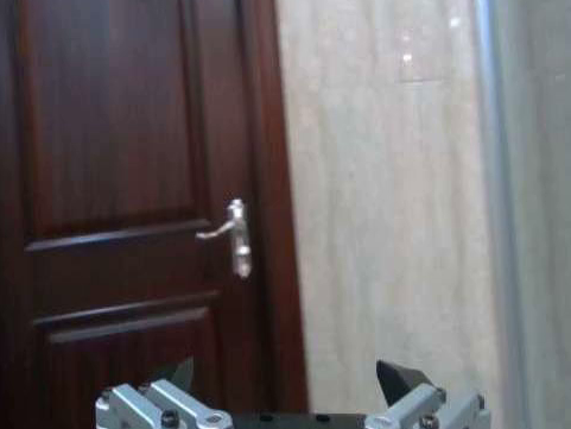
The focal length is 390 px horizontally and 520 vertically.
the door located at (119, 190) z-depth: 93.3 cm
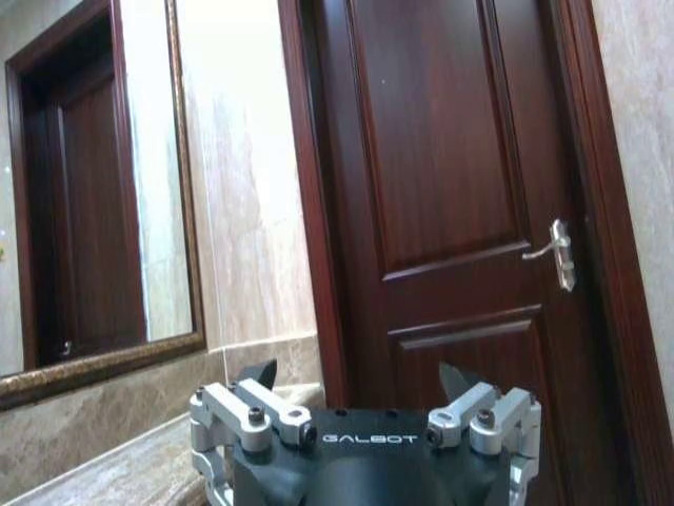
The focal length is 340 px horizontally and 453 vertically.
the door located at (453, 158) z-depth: 104.1 cm
